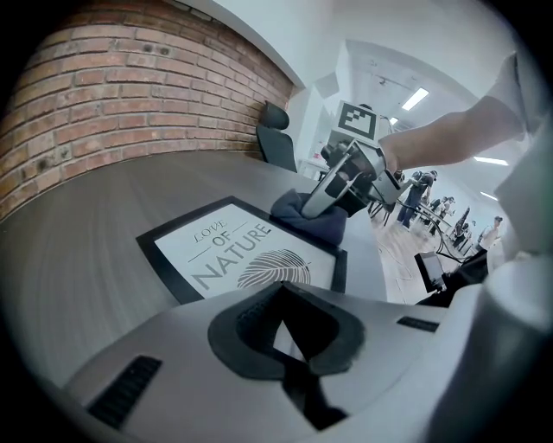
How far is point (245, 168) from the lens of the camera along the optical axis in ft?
1.45

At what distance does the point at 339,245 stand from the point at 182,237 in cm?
21.4

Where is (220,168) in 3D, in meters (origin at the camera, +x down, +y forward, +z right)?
(-0.164, 0.382, -0.185)

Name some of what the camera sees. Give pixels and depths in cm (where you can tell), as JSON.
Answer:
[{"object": "red brick wall", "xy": [112, 87]}, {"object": "cloth", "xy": [313, 218], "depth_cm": 17.9}]

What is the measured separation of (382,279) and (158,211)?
347mm

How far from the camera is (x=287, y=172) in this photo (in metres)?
0.53

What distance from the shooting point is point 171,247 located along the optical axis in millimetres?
111

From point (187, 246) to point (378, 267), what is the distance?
264 millimetres

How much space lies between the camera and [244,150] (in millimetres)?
863

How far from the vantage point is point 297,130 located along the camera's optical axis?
1.06 meters

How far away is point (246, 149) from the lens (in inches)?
34.15

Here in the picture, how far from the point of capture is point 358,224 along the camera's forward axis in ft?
0.93

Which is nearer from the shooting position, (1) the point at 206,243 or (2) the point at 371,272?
(1) the point at 206,243

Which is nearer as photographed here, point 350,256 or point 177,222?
point 177,222

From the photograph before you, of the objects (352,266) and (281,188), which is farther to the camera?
(281,188)

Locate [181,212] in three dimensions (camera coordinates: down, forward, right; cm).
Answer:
(-1.1, 16.8, -14.5)

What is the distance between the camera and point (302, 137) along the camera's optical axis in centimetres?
112.4

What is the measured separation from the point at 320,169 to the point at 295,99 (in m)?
0.71
